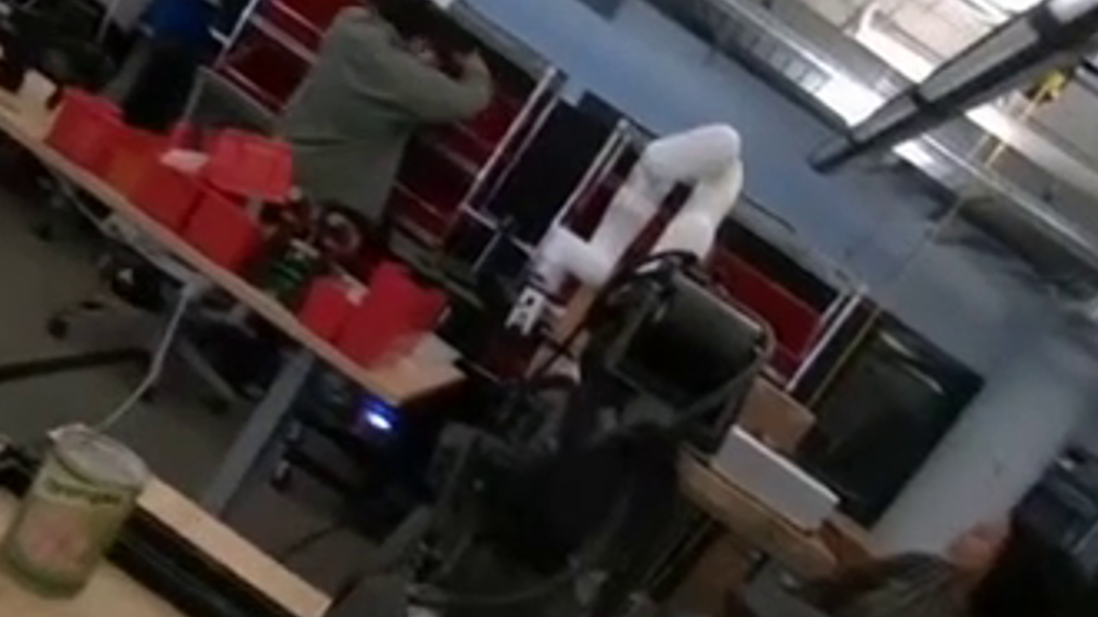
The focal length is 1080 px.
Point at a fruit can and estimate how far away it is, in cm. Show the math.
Location: (74, 505)
Opposite edges: (33, 591), (109, 440)
Span in the image = √((109 − 33)² + (591 − 440)²) = 169 px
Physical span ≈ 11.7 cm
Depth = focal length × physical span ÷ span in the image = 1080 × 11.7 ÷ 169 = 74.8 cm
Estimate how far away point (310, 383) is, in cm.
272.1
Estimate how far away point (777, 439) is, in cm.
300.9
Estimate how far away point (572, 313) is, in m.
2.441
